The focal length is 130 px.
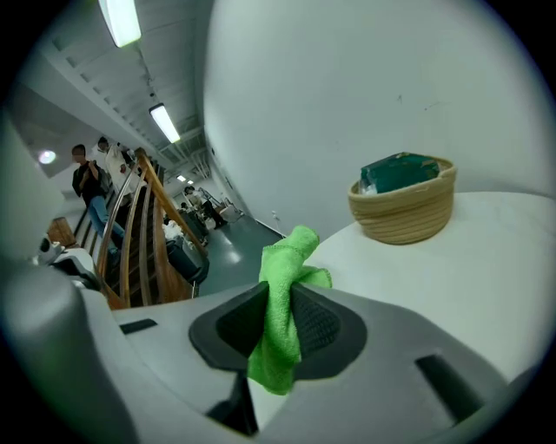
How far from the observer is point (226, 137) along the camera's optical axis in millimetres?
1388

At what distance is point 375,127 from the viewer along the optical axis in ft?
0.90

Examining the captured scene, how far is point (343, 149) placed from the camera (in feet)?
1.34

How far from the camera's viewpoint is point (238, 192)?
257.6 cm

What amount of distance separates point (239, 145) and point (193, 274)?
69.47 inches

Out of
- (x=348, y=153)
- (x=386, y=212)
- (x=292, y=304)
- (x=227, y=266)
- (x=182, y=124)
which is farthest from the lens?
(x=182, y=124)

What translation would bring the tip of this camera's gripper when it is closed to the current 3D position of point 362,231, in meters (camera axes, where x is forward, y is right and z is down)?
(0.111, 0.162, -0.029)

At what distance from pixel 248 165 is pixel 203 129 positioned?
2101mm

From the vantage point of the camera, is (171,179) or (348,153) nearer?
(348,153)

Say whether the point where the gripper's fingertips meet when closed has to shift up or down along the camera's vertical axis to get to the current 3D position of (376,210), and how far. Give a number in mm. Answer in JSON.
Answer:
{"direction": "up", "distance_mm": 64}

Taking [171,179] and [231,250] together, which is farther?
[171,179]

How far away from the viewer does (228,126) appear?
1124mm

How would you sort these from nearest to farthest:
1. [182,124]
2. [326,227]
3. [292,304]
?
[292,304], [326,227], [182,124]

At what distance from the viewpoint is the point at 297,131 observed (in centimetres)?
52.9

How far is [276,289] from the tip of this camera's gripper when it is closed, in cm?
1.0

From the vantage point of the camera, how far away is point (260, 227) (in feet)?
7.97

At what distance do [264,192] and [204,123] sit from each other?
79.28 inches

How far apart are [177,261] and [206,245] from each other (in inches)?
60.26

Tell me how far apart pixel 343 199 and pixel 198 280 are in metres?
2.00

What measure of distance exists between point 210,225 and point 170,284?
9.562 ft

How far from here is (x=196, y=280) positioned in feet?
5.03

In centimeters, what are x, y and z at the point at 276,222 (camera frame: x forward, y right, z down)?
(158.4, -3.3, 4.8)

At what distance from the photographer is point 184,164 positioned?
11.485 ft

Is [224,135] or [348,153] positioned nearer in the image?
[348,153]

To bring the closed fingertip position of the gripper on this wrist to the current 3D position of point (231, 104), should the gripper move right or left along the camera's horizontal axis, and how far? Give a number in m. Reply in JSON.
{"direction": "left", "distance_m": 0.384}

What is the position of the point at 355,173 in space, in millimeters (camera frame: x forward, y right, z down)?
(426, 280, -164)

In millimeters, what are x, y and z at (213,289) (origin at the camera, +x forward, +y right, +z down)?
(1432, -837, 899)
